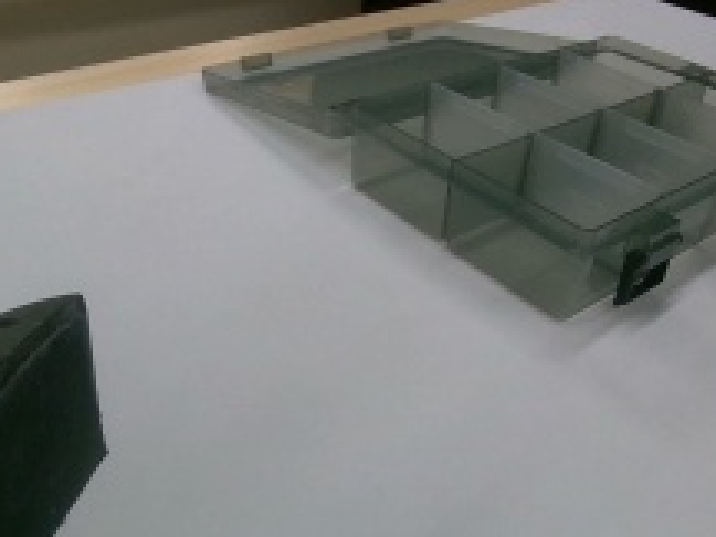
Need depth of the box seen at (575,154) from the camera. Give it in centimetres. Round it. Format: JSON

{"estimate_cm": 29}

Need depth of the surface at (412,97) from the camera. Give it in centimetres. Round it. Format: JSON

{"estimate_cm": 34}

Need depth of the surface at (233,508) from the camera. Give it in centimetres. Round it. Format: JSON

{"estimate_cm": 19}

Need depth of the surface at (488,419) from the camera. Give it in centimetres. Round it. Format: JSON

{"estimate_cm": 23}

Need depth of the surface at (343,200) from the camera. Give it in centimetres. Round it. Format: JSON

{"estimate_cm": 33}

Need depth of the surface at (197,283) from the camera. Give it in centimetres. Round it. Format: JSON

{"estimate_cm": 27}

